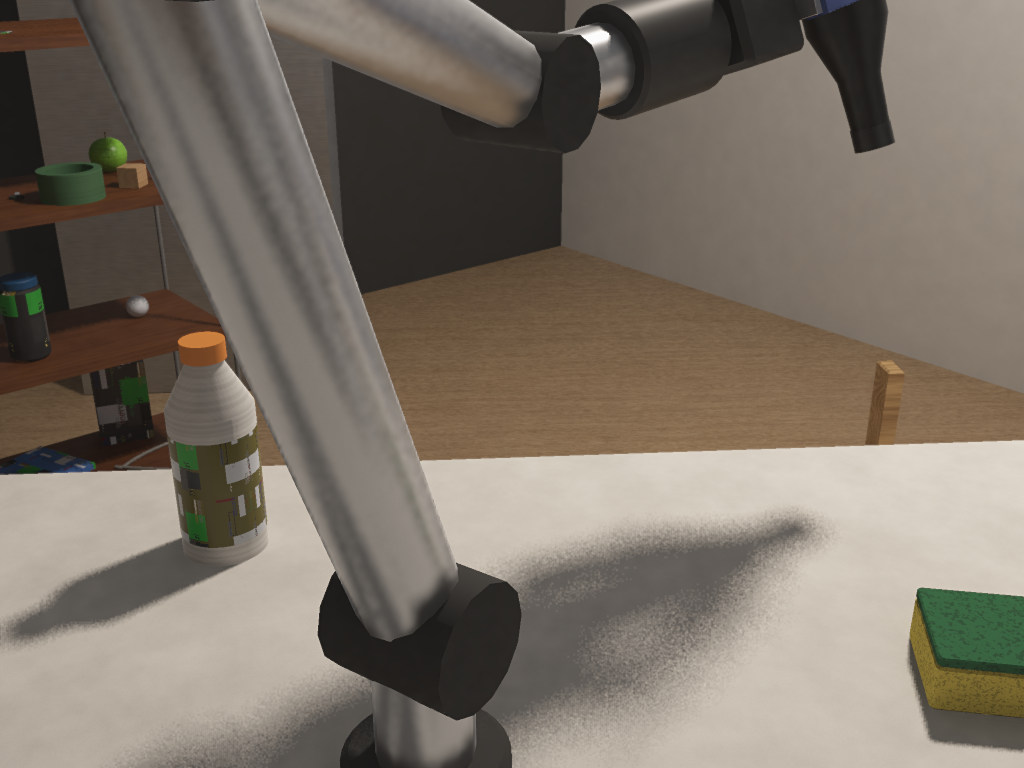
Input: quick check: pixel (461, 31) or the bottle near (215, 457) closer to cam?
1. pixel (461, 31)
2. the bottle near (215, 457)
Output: 1
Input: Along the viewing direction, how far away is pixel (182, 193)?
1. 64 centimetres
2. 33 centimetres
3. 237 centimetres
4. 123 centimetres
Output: 2
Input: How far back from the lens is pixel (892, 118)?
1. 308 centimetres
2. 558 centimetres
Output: 1
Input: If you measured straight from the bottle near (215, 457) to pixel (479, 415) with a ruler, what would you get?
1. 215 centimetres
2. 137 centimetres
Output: 1
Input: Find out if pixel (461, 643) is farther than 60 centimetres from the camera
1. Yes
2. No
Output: 2
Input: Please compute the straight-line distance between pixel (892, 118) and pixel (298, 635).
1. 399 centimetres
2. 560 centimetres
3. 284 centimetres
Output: 3
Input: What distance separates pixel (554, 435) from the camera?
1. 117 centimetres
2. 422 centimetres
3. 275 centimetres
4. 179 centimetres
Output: 3
